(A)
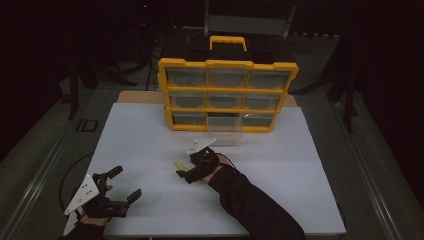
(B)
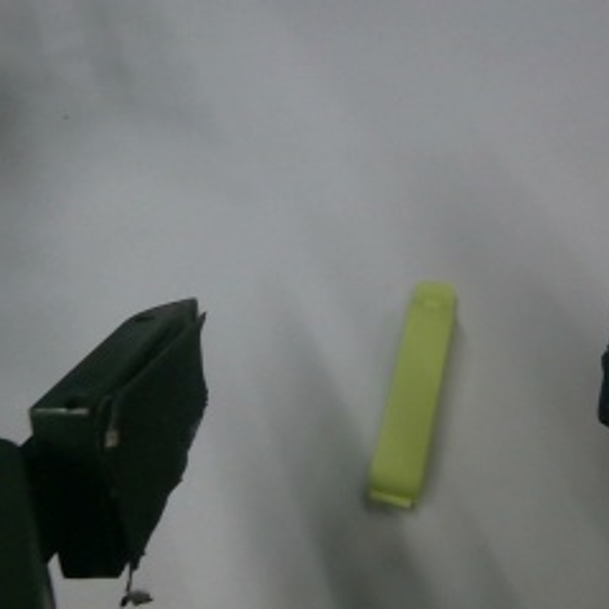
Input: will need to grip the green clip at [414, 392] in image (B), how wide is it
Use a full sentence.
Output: Edge to edge, the green clip at [414, 392] in image (B) spans 1.4cm.
